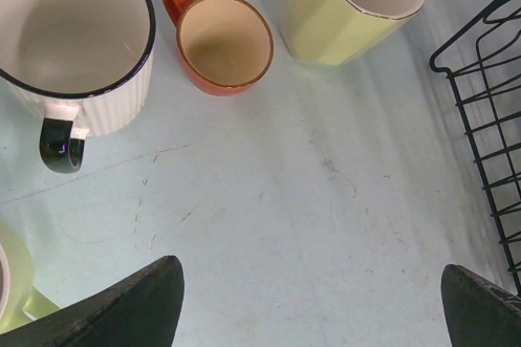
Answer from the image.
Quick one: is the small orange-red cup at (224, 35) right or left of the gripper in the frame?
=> left
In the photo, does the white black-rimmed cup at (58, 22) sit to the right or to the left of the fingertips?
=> left
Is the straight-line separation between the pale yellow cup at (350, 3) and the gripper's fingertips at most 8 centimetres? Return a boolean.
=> false
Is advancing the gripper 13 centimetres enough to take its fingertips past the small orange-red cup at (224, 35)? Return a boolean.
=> false
